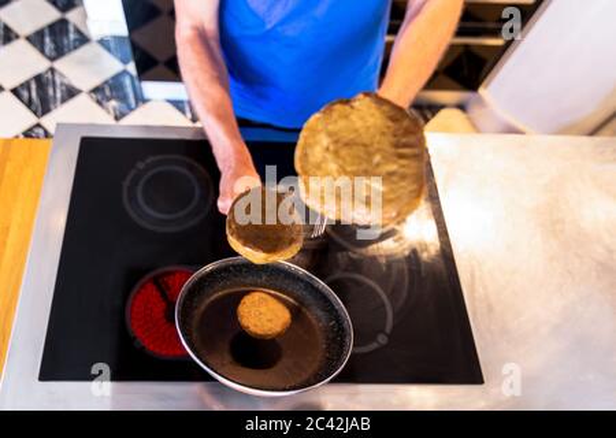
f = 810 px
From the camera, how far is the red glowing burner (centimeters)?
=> The camera is 112.0cm from the red glowing burner.
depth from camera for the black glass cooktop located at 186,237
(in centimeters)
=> It's about 120.3cm away.
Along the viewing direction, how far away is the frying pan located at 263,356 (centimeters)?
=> The frying pan located at 263,356 sits about 108.2cm away.
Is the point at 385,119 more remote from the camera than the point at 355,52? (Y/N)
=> N.
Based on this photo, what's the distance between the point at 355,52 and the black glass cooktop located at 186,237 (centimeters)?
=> The distance is about 40.5cm.
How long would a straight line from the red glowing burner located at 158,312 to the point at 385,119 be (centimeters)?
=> About 42.8cm, straight-line.
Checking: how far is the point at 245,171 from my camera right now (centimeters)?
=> It's about 114.4cm away.
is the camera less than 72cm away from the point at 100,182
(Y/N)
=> N.
